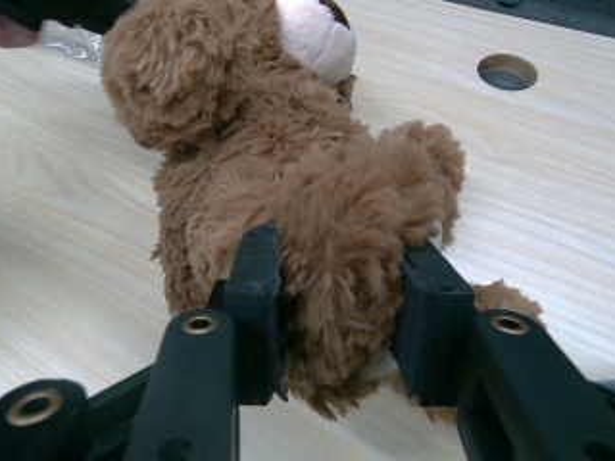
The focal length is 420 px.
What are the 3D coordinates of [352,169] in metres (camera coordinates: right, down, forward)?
(0.011, -0.015, 0.105)

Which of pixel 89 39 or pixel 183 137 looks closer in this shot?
pixel 183 137

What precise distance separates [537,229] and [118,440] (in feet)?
0.942

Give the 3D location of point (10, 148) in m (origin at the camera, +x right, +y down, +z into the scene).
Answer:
(-0.252, -0.069, 0.344)

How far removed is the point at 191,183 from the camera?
0.543 feet

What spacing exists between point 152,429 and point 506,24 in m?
0.468

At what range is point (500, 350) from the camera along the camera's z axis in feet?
0.214

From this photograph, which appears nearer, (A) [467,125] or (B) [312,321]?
(B) [312,321]

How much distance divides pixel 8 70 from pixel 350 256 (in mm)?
465

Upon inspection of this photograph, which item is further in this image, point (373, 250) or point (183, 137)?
point (183, 137)

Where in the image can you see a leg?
(341,260)

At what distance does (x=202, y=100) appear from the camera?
0.160 m

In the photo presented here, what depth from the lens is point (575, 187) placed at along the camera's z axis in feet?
0.979

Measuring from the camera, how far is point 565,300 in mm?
255

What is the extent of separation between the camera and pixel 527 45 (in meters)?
0.385

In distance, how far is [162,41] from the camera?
153 mm

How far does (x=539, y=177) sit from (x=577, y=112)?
0.267 feet

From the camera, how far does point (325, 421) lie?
22.4cm
